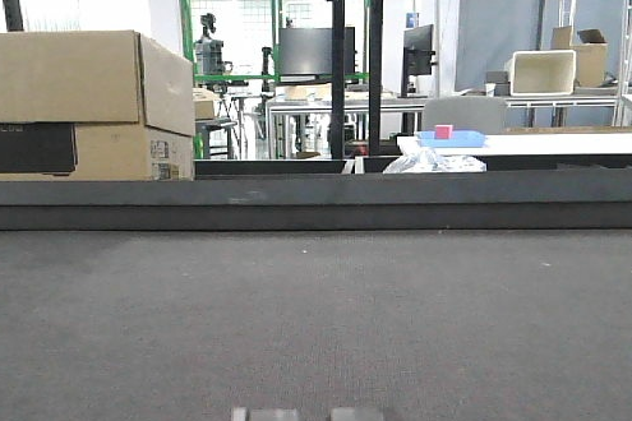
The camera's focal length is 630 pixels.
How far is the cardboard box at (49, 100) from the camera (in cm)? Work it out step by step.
Real span ≈ 21.2 cm
Edge pixels: (49, 33), (49, 177)
Span in the image = 177 − 33 = 144 px
Depth = focal length × real span ÷ span in the image = 630 × 21.2 ÷ 144 = 92.8 cm
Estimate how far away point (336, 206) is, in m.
0.95
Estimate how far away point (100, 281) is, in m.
0.76
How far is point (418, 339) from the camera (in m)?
0.58
